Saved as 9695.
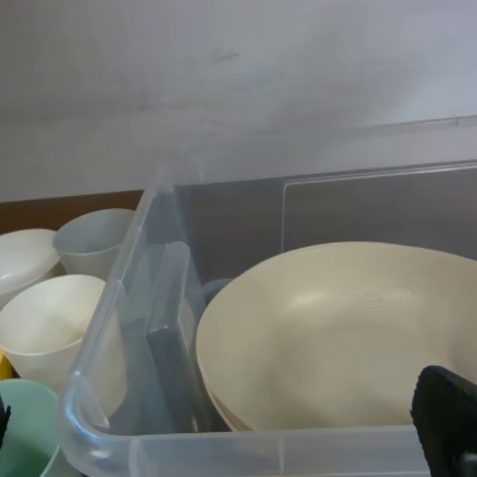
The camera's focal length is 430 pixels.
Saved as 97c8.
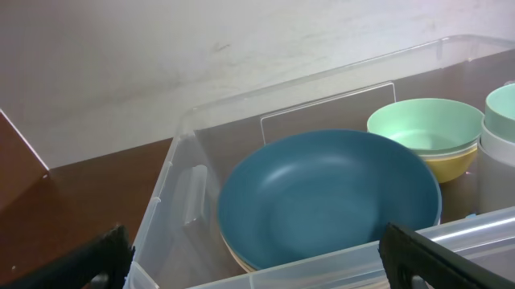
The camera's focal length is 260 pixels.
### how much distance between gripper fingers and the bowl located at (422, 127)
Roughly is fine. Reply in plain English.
Approximately 35 centimetres.

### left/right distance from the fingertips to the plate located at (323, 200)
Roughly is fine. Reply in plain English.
About 7 centimetres to the right.

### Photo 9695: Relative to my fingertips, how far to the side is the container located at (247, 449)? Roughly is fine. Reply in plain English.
Roughly 1 centimetre to the right for the container located at (247, 449).

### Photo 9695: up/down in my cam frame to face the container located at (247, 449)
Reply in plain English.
Down.

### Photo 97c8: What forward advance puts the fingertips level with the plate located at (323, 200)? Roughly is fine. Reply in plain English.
17 centimetres more.

